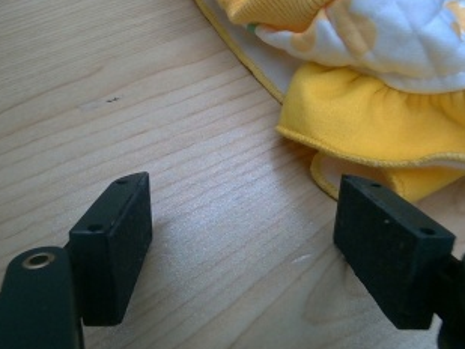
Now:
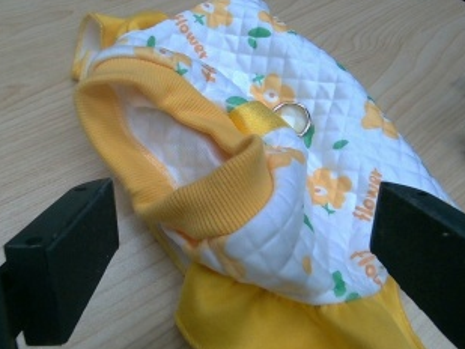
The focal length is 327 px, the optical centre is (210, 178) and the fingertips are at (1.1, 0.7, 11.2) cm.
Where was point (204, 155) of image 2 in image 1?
out of view
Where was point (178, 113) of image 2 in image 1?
out of view
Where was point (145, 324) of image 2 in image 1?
[239, 144]
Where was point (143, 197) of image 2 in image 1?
[236, 0]
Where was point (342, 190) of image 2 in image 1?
out of view
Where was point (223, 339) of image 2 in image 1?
[342, 132]
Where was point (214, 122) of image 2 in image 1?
out of view
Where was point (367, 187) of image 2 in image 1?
out of view
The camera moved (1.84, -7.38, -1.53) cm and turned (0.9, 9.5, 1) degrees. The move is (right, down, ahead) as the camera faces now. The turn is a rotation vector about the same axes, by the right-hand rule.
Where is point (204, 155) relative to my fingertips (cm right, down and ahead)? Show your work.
Match in image 1: out of view, so can't triangulate
Estimated depth ≈ 15.3 cm
Right of the camera = (x - centre x) * depth / focal length = (204 - 210) * 15.3 / 327 = -0.3 cm
Down from the camera = (y - centre y) * depth / focal length = (155 - 178) * 15.3 / 327 = -1.1 cm
From the fingertips = (right, down, depth) - fingertips = (-0.3, -1.1, 15.3) - (1.1, 0.7, 11.2) = (-1.4, -1.8, 4.1) cm
Between the fingers? no
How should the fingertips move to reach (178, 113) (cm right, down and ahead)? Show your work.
Match in image 1: out of view, so can't triangulate
Estimated depth ≈ 15.7 cm
Right of the camera = (x - centre x) * depth / focal length = (178 - 210) * 15.7 / 327 = -1.5 cm
Down from the camera = (y - centre y) * depth / focal length = (113 - 178) * 15.7 / 327 = -3.1 cm
From the fingertips = (right, down, depth) - fingertips = (-1.5, -3.1, 15.7) - (1.1, 0.7, 11.2) = (-2.6, -3.8, 4.5) cm
Between the fingers? no
